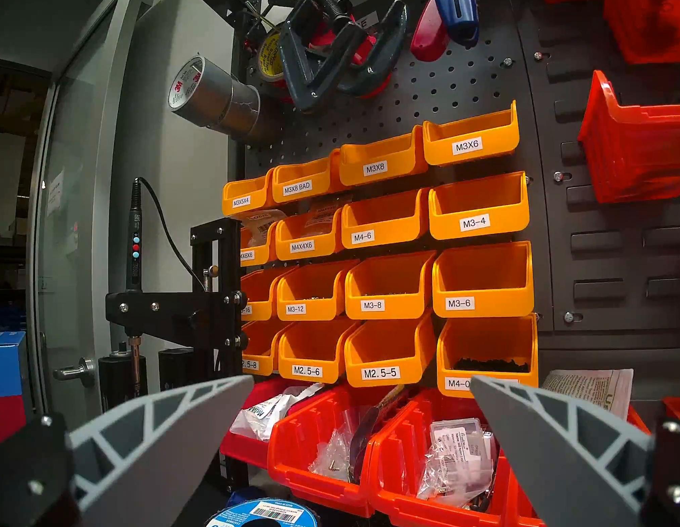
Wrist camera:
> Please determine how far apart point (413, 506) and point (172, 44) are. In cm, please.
128.4 cm.
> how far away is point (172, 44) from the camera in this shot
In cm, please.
95.9 cm.
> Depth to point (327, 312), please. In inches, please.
14.8 in.
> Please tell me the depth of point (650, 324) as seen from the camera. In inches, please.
10.6 in.
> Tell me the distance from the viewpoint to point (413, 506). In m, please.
0.204 m.
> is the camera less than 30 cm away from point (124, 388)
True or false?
False.
